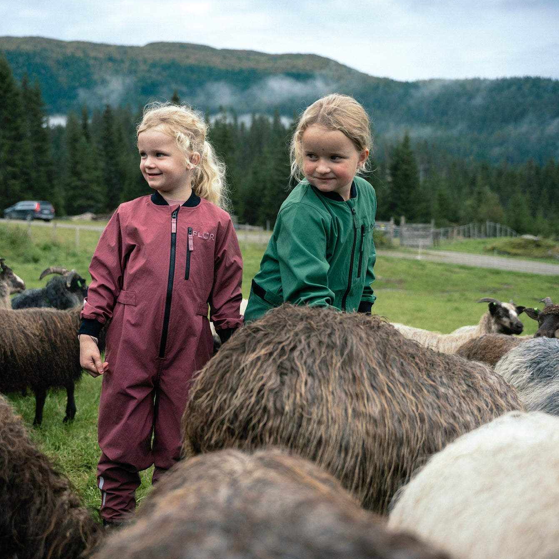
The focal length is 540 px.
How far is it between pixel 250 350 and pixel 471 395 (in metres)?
0.90

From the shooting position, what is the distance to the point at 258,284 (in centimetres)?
282

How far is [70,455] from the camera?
16.0ft

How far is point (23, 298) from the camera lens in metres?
8.85

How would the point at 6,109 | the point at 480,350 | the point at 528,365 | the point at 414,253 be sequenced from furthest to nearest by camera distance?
the point at 6,109 > the point at 414,253 > the point at 480,350 > the point at 528,365

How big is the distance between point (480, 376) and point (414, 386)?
434 millimetres

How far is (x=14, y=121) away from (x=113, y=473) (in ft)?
196

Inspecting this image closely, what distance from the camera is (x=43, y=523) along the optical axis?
2.14 metres

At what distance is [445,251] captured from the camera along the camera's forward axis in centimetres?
3838

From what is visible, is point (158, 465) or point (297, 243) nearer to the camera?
point (297, 243)

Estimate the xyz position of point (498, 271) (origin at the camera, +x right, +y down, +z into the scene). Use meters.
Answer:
(10.91, -0.38, 26.81)

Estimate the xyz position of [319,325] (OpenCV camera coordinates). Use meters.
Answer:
(0.16, 0.18, 2.14)

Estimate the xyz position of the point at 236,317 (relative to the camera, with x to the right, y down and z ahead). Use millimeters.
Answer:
(-257, 228, 3249)

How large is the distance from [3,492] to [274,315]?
1.25 metres

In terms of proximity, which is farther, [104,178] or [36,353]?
[104,178]

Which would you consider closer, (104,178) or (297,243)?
(297,243)

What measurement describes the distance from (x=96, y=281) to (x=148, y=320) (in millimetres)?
425

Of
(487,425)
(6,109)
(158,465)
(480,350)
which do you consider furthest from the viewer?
(6,109)

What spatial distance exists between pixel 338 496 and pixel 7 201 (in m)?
59.5

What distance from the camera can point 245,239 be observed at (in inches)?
1309

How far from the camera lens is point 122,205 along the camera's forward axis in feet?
10.7

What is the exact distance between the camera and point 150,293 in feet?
9.77

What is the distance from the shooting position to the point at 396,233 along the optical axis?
1832 inches
